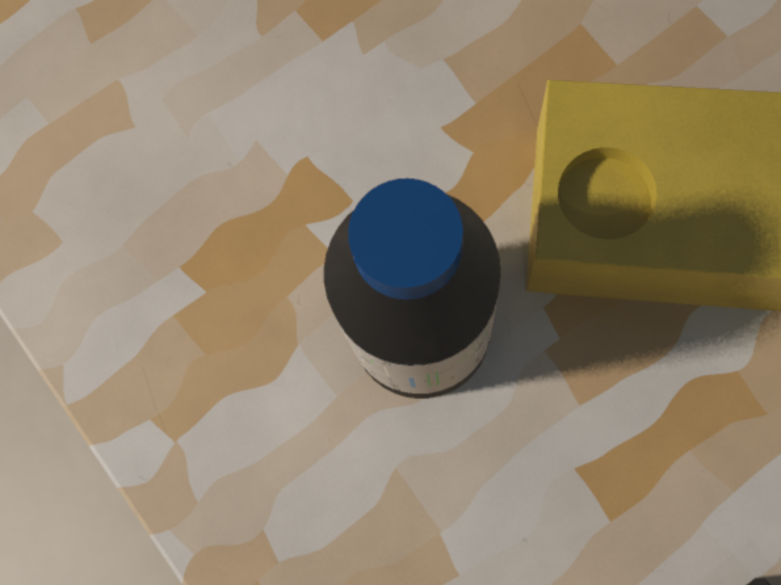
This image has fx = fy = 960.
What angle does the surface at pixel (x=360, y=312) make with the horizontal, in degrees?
about 62 deg

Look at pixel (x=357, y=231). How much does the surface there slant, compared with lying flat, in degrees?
about 0 deg

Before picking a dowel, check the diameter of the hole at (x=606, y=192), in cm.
about 3.4 centimetres

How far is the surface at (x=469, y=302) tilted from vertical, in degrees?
about 28 deg

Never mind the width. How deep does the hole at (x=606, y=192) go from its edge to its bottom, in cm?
about 1.0 centimetres

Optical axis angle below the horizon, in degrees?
about 76 deg

